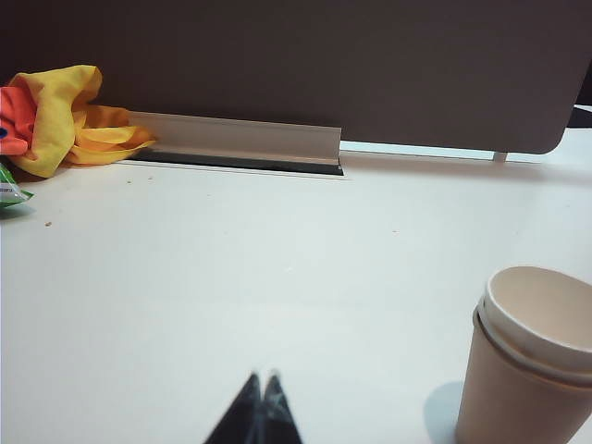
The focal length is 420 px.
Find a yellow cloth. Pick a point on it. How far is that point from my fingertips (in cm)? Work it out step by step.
Where the fingertips would meet: at (262, 391), depth ≈ 9.5 cm
Yellow cloth: at (75, 131), depth ≈ 62.1 cm
Forward = object depth − fingertip depth = 62.1 − 9.5 = 52.6 cm
Right of the fingertips ≈ -32.7 cm
Down from the fingertips ≈ -17.2 cm
Distance = √(forward² + right² + down²) = √(52.6² + (-32.7)² + (-17.2)²) = 64.3 cm
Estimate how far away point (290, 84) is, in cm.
72.1
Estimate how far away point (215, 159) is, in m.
0.697
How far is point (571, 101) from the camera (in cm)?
74.8
